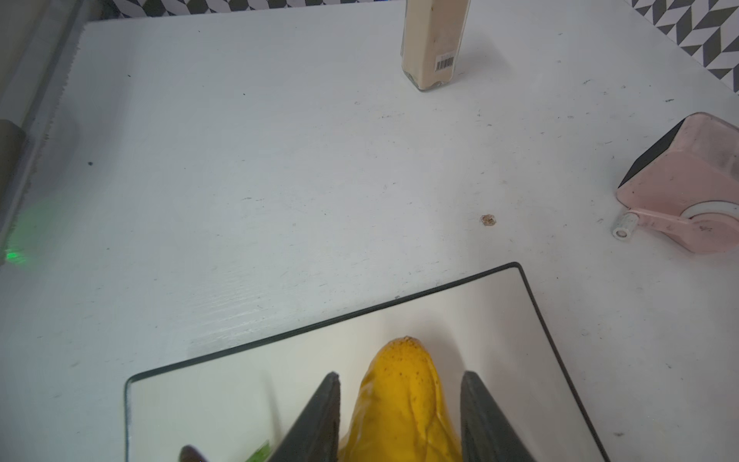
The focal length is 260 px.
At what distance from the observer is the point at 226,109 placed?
24.8 centimetres

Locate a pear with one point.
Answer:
[399, 408]

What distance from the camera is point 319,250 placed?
0.609 feet

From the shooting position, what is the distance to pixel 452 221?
20.0cm

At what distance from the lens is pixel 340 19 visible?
0.332 m

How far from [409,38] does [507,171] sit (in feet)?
0.494

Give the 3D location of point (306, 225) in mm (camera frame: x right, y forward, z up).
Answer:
(-57, 195, 6)

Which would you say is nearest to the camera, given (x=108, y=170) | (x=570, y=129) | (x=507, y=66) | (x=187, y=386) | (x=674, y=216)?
(x=187, y=386)

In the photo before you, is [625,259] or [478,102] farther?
[478,102]

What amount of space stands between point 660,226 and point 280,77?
1.168 feet

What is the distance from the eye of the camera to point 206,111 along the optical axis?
24.7cm

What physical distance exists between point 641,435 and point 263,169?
29.8 centimetres

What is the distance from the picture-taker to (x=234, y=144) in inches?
9.02

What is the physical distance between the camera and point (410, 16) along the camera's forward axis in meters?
0.234

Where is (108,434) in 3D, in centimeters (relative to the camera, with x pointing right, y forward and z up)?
(-14.5, 13.5, -9.8)

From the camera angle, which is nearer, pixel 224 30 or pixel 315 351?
pixel 315 351

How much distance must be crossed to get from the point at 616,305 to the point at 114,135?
42.0cm

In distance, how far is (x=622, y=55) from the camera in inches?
12.29

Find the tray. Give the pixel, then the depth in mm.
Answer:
[239,380], 147 mm
